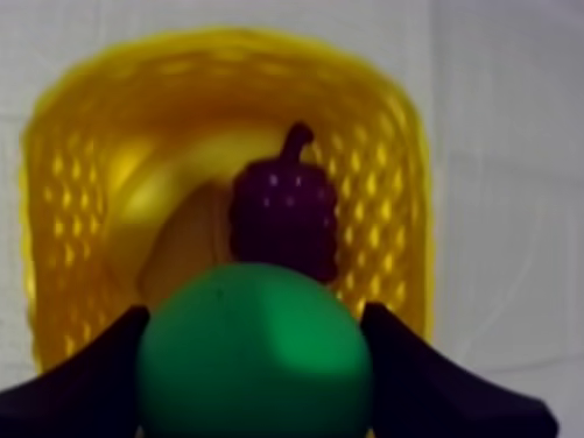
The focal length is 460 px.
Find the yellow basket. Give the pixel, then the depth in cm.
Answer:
[68,175], 18.1 cm

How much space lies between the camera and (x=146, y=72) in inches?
7.28

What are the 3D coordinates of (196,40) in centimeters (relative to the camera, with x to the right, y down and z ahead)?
(-3.9, -7.4, 17.4)

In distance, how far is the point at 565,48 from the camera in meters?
0.356

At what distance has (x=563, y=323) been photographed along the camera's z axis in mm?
358

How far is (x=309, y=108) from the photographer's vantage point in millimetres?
241

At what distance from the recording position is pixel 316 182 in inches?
9.52

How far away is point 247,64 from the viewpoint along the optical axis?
20.4 centimetres

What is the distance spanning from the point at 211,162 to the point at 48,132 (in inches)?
3.84

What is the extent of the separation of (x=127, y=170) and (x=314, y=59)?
0.118 m

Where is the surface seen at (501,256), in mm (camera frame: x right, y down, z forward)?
(167, 30, 333)

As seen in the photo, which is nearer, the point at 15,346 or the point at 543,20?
the point at 15,346

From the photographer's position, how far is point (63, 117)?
0.167 meters

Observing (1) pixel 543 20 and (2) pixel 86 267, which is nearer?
(2) pixel 86 267

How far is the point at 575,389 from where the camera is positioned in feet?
1.212

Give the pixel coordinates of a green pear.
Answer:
(254, 351)

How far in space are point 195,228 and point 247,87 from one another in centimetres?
8.1

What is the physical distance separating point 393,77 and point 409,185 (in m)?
0.123

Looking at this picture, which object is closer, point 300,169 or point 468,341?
point 300,169
